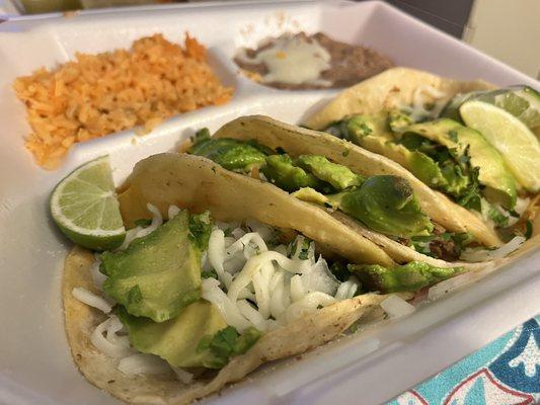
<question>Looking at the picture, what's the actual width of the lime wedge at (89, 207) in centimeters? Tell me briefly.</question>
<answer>I'd say 2.7cm.</answer>
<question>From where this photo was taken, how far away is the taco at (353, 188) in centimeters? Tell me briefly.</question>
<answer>Maybe 27.0cm.</answer>
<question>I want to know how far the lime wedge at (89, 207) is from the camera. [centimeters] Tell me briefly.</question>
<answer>It's 29.5cm away.</answer>
